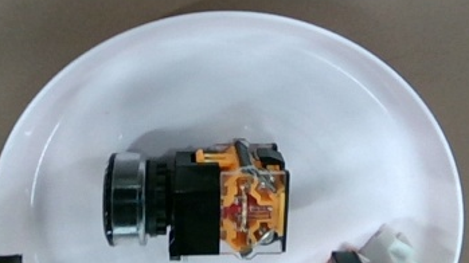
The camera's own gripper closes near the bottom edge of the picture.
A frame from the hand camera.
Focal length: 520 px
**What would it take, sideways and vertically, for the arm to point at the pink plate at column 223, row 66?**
right by 0.6 in, up by 2.3 in

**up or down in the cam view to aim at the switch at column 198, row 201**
up

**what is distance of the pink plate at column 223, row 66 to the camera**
8.0 in

